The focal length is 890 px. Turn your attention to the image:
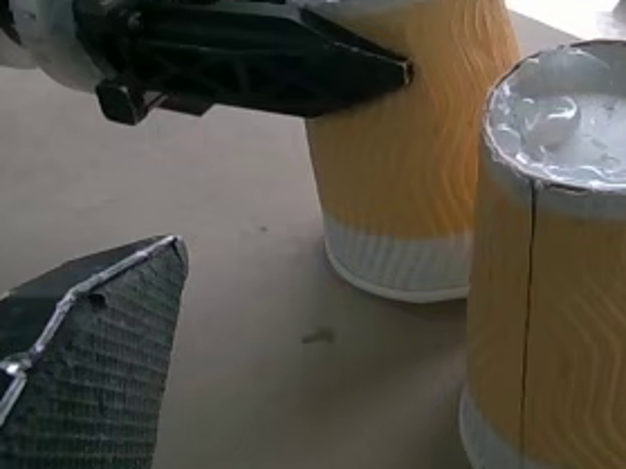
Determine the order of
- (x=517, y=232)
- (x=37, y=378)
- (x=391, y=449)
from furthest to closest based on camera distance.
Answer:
(x=391, y=449)
(x=517, y=232)
(x=37, y=378)

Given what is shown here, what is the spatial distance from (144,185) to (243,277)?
0.074m

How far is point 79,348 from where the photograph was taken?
0.262 ft

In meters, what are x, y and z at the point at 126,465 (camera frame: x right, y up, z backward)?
(-0.017, -0.022, -0.088)

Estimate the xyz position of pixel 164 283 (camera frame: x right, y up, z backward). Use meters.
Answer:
(-0.016, -0.005, -0.101)

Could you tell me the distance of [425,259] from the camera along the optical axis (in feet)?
0.819

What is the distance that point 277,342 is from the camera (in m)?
0.269

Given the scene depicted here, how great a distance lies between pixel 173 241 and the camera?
0.104 metres

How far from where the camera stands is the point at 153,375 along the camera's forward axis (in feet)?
0.316

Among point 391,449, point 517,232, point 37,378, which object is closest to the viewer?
point 37,378

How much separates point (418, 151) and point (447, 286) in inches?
1.81

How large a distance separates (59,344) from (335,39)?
0.151m

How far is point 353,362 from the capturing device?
0.256m

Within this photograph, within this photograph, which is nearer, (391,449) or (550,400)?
(550,400)

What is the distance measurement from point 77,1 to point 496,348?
145 mm

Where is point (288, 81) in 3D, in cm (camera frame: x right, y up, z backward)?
(-0.6, 3.9, -22.5)

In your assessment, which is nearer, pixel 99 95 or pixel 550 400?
pixel 550 400

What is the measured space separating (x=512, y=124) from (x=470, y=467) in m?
0.095

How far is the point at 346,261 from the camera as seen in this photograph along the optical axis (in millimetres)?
269

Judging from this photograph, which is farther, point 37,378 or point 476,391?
point 476,391

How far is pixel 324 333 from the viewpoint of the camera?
26.8 centimetres

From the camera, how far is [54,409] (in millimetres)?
75
